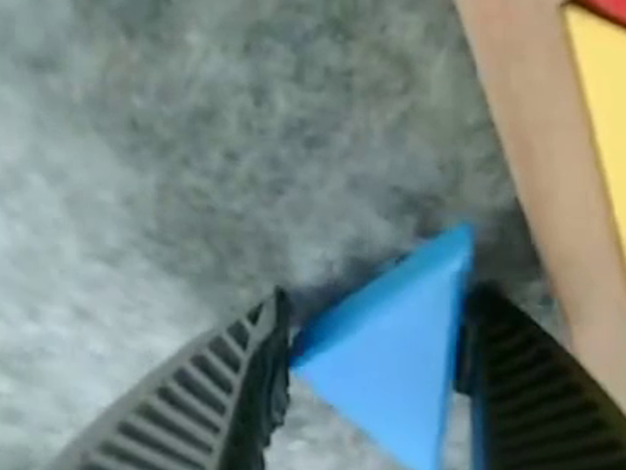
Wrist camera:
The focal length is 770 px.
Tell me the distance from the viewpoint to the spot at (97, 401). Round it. ~14 cm
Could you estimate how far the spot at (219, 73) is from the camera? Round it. ~11 cm
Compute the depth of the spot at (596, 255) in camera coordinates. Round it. ~12 cm
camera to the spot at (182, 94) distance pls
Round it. ~11 cm
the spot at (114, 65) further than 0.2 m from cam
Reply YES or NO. NO
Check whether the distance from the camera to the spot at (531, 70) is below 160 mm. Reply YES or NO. YES
